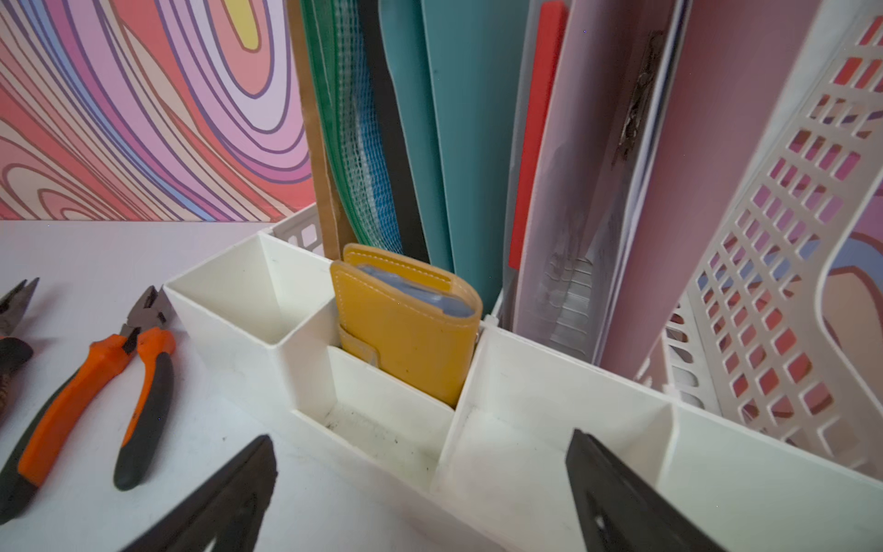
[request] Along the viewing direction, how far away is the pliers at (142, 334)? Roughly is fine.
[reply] Roughly 9in.
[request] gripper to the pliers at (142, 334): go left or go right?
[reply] Left.
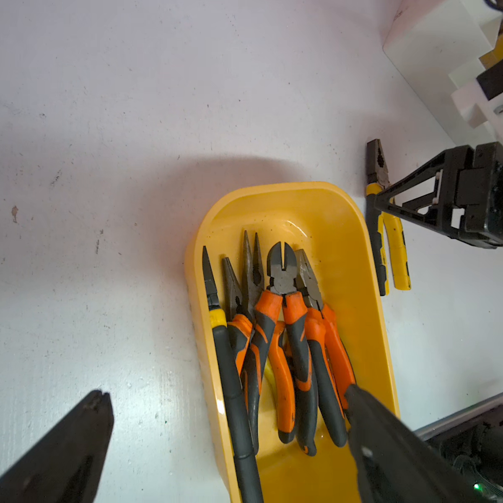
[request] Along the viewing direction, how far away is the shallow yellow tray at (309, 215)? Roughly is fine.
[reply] Roughly 11in.
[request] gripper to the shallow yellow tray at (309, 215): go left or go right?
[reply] Right.
